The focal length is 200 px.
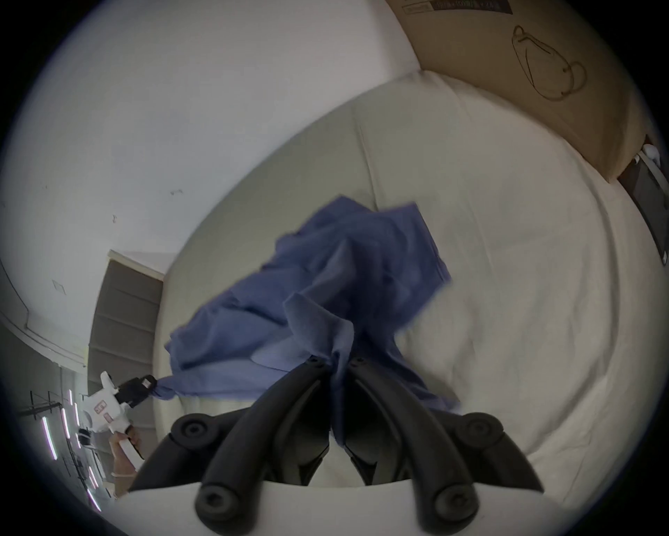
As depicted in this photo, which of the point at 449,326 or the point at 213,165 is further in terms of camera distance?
the point at 213,165

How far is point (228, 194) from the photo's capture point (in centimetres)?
60.2

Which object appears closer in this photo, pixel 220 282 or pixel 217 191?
pixel 220 282

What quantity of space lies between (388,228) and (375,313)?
0.093m

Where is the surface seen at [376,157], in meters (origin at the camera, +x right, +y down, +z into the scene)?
(0.067, -0.175, 0.277)

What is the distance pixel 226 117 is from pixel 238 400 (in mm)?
689

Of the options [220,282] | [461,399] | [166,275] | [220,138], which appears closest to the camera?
[461,399]

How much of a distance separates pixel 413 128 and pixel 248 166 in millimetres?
526

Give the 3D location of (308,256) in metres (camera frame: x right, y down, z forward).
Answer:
(-0.033, -0.015, 0.249)

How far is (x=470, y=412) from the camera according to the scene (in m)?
0.110

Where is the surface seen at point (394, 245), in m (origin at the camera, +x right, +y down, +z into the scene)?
(0.063, -0.024, 0.201)

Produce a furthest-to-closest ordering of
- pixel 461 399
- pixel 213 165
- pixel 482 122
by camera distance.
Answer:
pixel 213 165
pixel 482 122
pixel 461 399

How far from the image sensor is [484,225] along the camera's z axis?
0.528 ft

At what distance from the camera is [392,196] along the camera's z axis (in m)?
0.233

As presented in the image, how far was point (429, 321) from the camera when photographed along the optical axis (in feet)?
0.530

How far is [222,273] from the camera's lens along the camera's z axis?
39.1cm

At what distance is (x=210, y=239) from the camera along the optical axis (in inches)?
20.41

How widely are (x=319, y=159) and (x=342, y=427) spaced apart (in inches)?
16.19

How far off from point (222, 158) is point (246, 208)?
0.263 m

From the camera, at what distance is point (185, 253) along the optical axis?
2.171ft

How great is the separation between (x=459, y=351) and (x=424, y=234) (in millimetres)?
119

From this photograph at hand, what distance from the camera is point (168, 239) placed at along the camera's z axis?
2.295 feet

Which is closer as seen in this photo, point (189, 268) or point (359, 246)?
point (359, 246)
